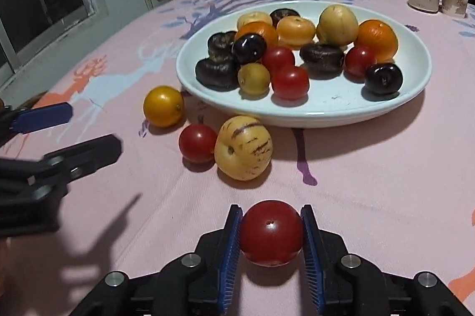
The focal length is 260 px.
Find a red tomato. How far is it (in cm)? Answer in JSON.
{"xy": [271, 233], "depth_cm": 10.1}
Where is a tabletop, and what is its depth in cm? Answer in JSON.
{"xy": [396, 181], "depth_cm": 15.6}
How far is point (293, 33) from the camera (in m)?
0.260
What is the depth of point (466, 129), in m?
0.175
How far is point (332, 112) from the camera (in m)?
0.152
